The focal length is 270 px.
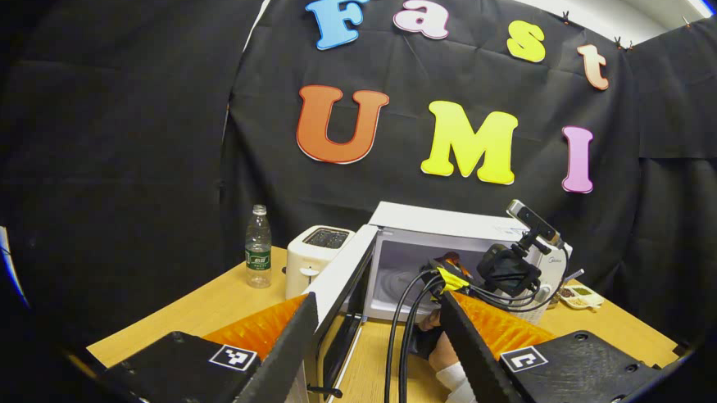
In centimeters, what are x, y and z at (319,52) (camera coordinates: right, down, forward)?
(-15.8, -60.3, 80.0)

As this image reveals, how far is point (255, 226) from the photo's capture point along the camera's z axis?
53.2 cm

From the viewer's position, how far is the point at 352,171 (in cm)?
83.8

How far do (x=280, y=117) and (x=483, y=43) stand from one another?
0.817 meters

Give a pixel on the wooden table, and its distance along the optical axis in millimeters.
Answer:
[218,305], 441 millimeters

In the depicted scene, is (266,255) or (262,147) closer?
(266,255)

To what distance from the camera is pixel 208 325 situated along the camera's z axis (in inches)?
14.51

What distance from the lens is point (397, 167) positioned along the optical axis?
0.825 metres

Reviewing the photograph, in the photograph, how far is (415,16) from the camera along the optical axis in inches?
29.57

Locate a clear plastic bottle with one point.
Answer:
[257,247]

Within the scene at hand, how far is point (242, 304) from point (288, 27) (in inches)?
40.68

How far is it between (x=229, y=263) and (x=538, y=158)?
1.215 meters

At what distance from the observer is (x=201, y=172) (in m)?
0.743

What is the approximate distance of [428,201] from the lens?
82.3 cm

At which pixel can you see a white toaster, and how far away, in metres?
(312,256), 0.472 metres

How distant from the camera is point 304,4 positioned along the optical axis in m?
0.761

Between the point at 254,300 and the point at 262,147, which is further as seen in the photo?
the point at 262,147

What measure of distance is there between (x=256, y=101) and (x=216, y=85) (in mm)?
159

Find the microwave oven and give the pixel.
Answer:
[438, 247]

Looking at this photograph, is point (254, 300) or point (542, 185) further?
point (542, 185)

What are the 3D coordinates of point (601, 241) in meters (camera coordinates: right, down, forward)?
(0.993, 0.222, 0.729)
